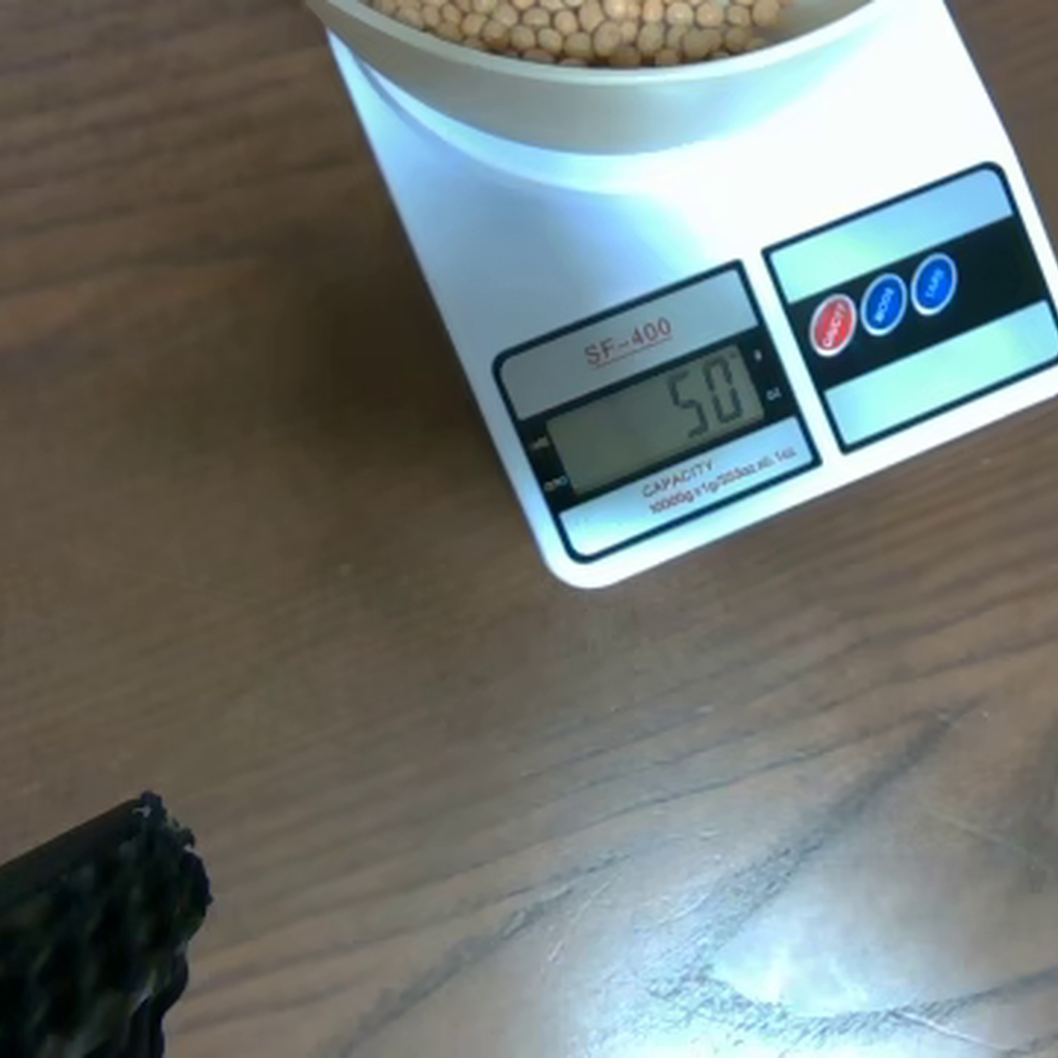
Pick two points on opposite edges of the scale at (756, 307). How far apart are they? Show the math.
True span ≈ 14.9 cm
Opposite edges: (447, 324), (988, 101)
Span in pixels = √((988 - 447)² + (324 - 101)²) = 585 px
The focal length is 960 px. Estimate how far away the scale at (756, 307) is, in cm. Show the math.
Distance from the camera = focal length × true span / span in pixels = 960 × 14.9 / 585 = 24.5 cm
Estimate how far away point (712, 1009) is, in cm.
23.9
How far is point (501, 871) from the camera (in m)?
0.239
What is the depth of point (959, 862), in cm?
24.6
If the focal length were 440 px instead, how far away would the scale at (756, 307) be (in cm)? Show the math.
Distance from the camera = focal length × true span / span in pixels = 440 × 14.9 / 585 = 11.2 cm
